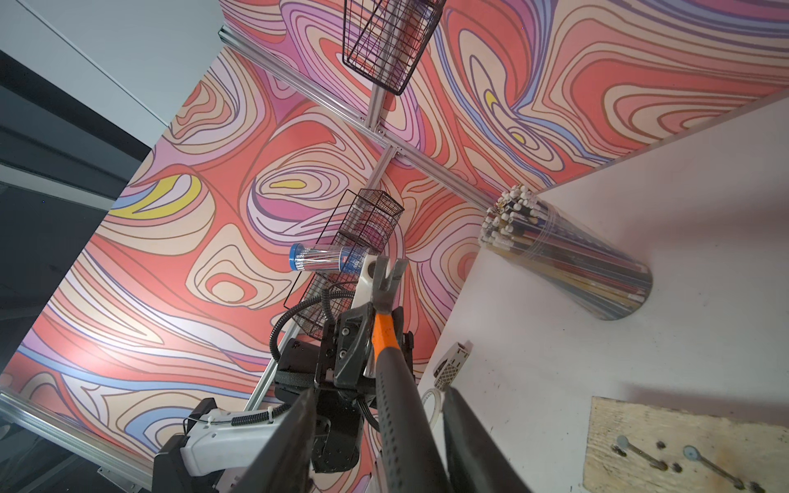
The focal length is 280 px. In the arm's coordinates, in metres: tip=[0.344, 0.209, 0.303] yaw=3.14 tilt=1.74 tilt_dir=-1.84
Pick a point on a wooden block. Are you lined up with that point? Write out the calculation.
Wooden block: pixel (683, 448)
Where the gripper would land if it went straight down: (383, 404)
Error right in the image ~ 0.036 m
Error up in the image ~ 0.104 m (measured parallel to the ground, though from here the point appears below the landing spot)
Image right, in the arm's axes = (cos(yaw), sin(yaw)) = (cos(3.14), sin(3.14)) = (-1.000, 0.002)
Image up, in the arm's axes = (-sin(yaw), cos(yaw)) = (-0.002, -1.000)
Move = error right * image right + error up * image up = 0.036 * (-1.000, 0.002) + 0.104 * (-0.002, -1.000) = (-0.036, -0.104) m
Goal = tip + move = (0.344, 0.209) + (-0.036, -0.104) = (0.308, 0.105) m
Distance to move = sqrt((-0.036)**2 + (-0.104)**2) = 0.110 m
Lined up (within 0.02 m)? 0.110 >= 0.02, so no
